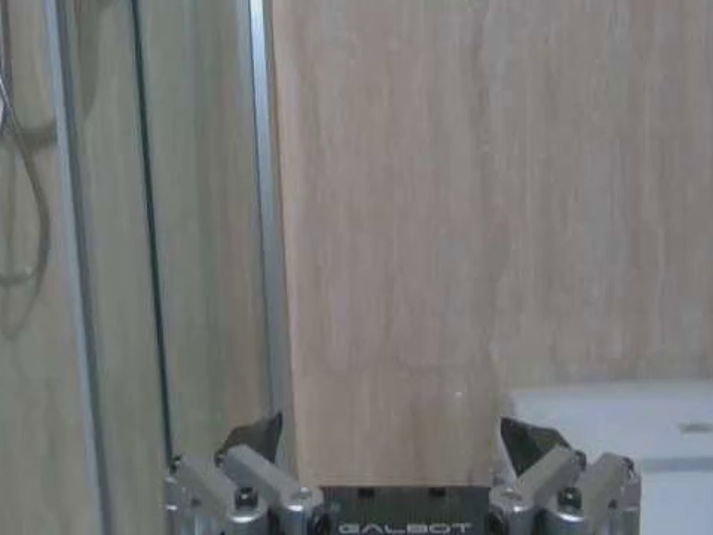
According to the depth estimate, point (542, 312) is 83 centimetres from the camera.
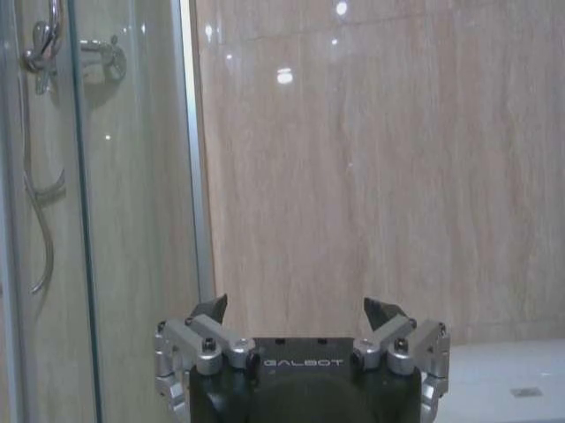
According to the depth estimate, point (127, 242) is 64 centimetres from the camera.
